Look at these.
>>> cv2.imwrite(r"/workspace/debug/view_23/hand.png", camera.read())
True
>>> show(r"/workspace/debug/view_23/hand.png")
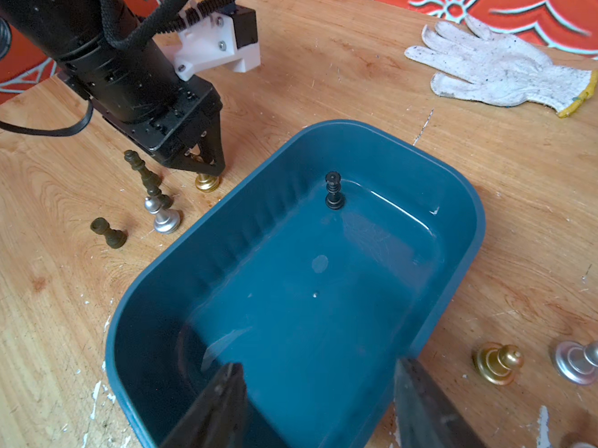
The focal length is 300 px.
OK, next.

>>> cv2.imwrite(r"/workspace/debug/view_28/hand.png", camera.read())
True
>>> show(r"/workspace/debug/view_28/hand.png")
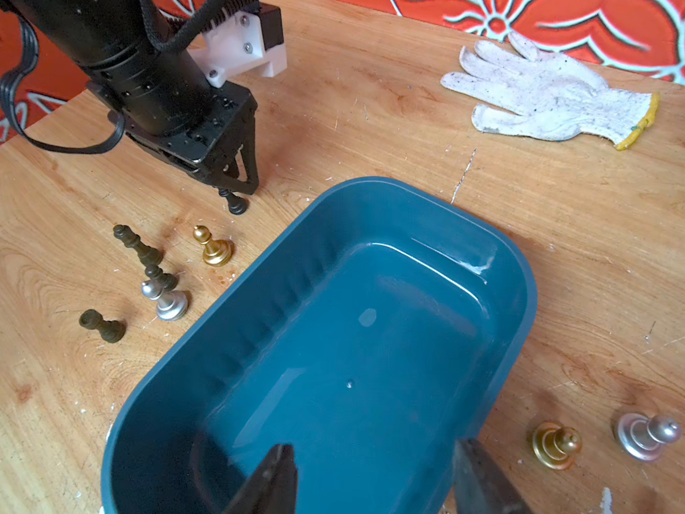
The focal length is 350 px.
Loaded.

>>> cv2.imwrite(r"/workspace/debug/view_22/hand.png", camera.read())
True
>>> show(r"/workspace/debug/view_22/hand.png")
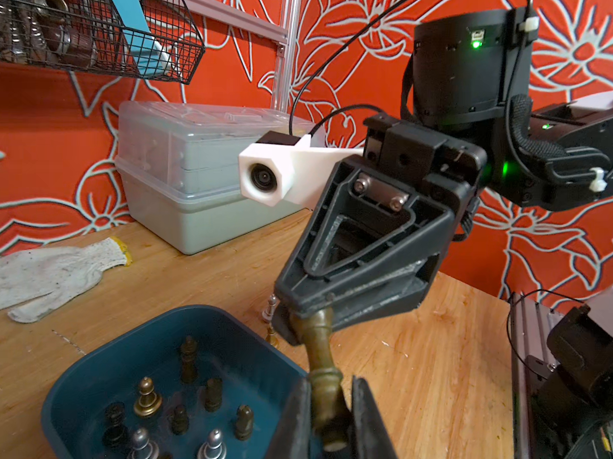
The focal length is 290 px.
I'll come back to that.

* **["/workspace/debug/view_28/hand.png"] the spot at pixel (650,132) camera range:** 32.1 centimetres
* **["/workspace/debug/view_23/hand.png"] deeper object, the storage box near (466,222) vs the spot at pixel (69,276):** the spot at pixel (69,276)
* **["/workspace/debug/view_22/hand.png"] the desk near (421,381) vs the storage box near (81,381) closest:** the storage box
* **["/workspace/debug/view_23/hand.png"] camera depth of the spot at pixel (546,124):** 31.0 centimetres
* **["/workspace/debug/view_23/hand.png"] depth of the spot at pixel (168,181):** 35.3 centimetres
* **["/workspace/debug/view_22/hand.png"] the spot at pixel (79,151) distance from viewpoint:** 50.3 centimetres
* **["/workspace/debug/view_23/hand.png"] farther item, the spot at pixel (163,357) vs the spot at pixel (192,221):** the spot at pixel (192,221)
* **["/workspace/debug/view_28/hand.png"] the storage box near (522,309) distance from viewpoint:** 19.5 centimetres
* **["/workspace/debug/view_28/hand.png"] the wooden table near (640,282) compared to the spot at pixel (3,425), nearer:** the wooden table near (640,282)
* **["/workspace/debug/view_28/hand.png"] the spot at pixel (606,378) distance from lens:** 21.9 centimetres
